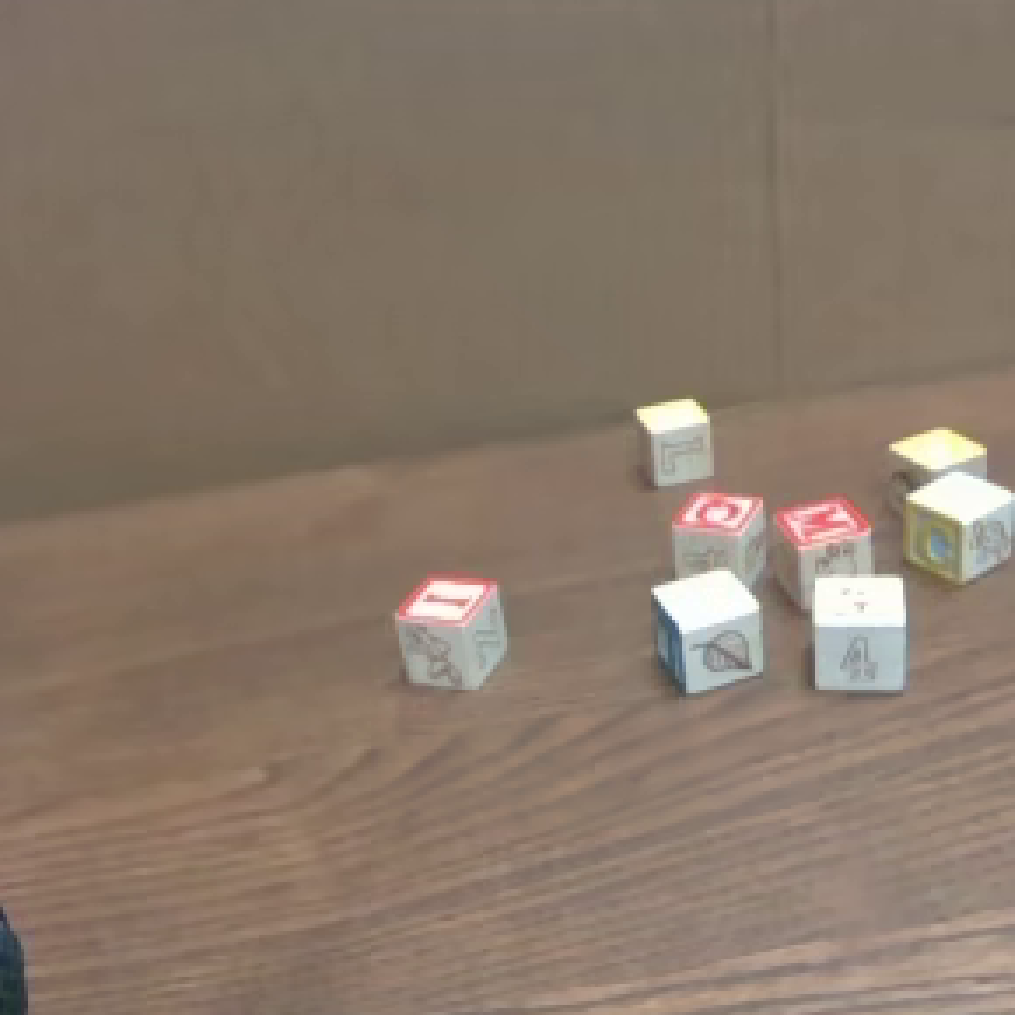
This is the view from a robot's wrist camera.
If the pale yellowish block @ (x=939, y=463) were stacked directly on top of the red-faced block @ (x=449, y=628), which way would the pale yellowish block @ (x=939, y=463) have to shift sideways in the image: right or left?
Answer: Left
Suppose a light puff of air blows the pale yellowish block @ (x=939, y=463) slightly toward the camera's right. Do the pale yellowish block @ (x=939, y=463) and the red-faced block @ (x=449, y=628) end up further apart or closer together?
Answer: Further apart
